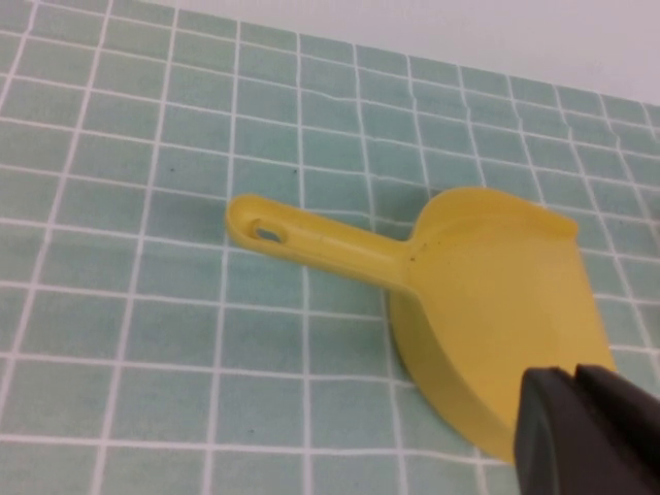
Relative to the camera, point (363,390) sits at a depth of 35.7 centimetres.
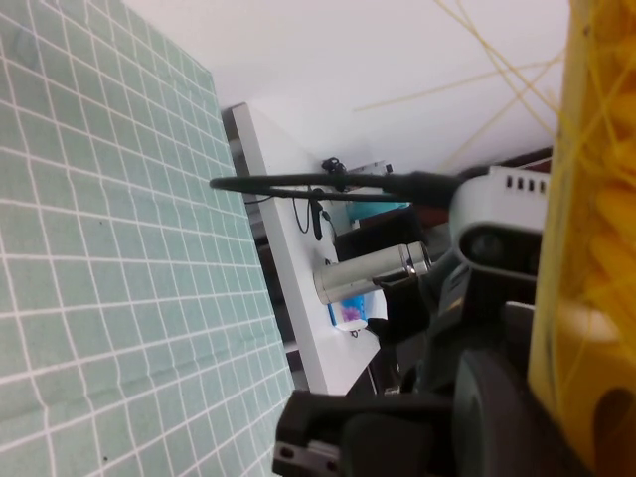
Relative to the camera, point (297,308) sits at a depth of 86.5 centimetres.
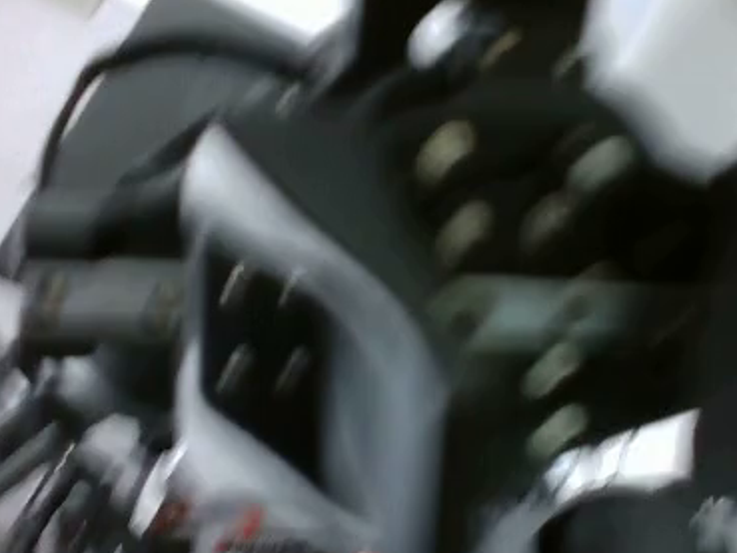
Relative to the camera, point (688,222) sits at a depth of 17.9 centimetres.
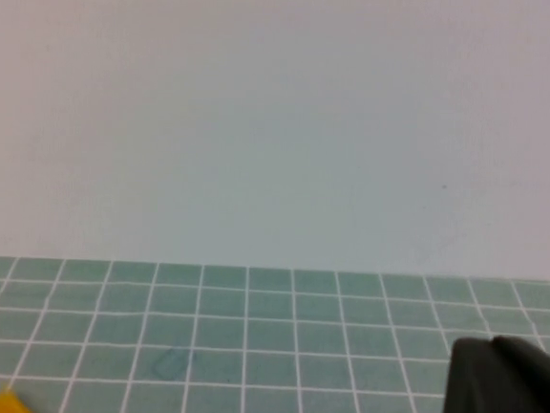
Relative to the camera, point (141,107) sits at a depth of 51.3 centimetres.
